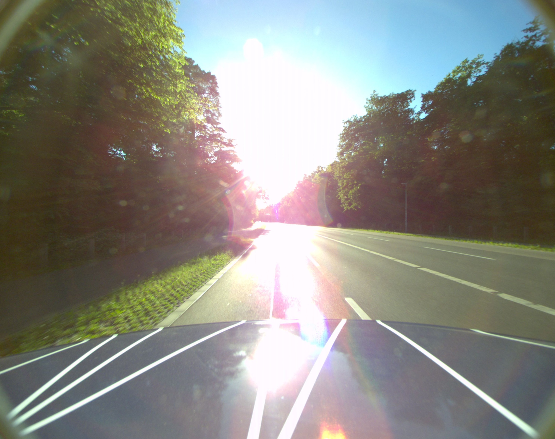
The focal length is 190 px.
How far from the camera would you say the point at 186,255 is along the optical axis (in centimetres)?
994

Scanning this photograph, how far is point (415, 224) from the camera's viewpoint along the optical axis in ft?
76.3

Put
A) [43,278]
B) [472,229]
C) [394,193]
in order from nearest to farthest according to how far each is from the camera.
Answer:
1. [43,278]
2. [472,229]
3. [394,193]

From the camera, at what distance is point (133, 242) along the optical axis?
11613mm

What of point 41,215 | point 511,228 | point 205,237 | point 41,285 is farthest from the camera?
point 205,237

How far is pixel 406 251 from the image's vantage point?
9185 mm

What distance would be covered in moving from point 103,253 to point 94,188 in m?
4.51

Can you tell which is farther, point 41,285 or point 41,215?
point 41,215

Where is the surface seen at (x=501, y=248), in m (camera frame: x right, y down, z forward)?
(10.41, 1.25, 9.11)

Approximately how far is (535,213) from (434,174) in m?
8.14

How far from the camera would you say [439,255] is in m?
8.13

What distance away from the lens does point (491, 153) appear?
15962mm

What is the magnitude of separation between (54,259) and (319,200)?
55270mm

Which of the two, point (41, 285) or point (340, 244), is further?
point (340, 244)

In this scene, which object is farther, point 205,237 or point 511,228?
point 205,237

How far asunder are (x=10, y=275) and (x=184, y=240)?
10402 millimetres

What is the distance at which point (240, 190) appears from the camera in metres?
51.1

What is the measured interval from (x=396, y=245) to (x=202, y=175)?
16.6 meters

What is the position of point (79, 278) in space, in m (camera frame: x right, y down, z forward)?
(-6.06, 1.72, 5.94)

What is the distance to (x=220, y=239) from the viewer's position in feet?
58.2

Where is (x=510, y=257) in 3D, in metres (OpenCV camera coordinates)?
(8.67, 1.32, 7.29)

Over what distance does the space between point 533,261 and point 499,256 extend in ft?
2.71

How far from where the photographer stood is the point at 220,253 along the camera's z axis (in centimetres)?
991
